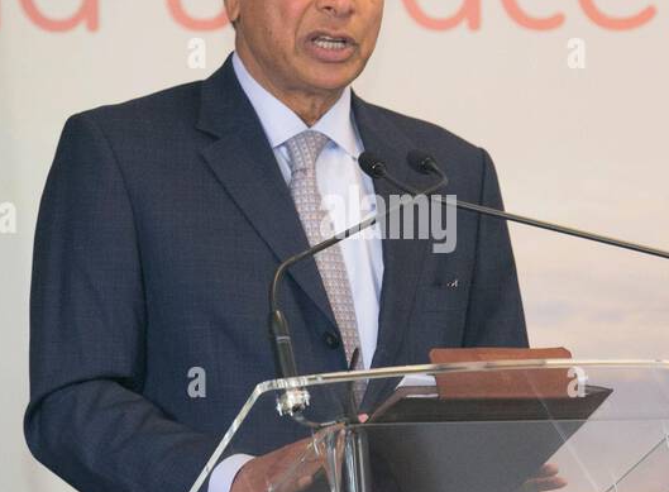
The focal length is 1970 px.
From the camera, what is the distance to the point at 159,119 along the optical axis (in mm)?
2961

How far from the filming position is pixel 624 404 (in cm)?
214

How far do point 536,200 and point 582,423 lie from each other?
87.1 inches

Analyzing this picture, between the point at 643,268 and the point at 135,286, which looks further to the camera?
the point at 643,268

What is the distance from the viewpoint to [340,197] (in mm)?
2993

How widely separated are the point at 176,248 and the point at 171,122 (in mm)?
238

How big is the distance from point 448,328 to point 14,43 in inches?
71.5

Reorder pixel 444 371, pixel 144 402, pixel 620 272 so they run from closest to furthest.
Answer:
pixel 444 371, pixel 144 402, pixel 620 272

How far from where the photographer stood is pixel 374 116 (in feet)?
10.3

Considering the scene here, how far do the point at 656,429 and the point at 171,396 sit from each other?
0.83m

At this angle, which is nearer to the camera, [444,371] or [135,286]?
[444,371]

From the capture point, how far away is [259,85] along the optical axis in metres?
3.06

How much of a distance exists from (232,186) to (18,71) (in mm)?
1589

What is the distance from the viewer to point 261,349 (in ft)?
9.12

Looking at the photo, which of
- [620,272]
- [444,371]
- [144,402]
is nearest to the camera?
[444,371]

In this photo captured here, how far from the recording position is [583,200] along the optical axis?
4337 millimetres

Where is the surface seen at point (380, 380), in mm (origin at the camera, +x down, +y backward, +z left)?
(140, -2056, -48)

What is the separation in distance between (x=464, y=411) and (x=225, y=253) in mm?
799

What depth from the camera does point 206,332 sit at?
279 centimetres

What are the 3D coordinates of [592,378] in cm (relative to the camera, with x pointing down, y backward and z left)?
(14, -208, -27)

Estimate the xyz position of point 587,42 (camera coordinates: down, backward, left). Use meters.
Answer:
(-0.45, -4.37, -0.56)

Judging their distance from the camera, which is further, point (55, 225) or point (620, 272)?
point (620, 272)

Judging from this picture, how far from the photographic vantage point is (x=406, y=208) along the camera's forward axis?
2.79 metres
